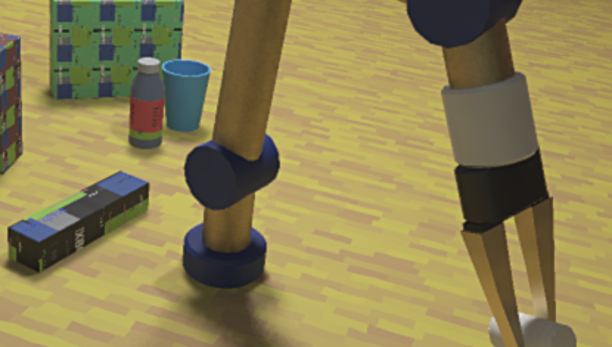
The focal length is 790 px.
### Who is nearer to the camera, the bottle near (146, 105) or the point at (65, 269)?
The point at (65, 269).

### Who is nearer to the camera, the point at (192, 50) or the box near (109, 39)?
The box near (109, 39).

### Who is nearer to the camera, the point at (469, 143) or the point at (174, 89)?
The point at (469, 143).

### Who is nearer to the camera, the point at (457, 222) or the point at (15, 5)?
The point at (457, 222).

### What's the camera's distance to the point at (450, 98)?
639 mm.

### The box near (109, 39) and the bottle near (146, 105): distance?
203 mm.

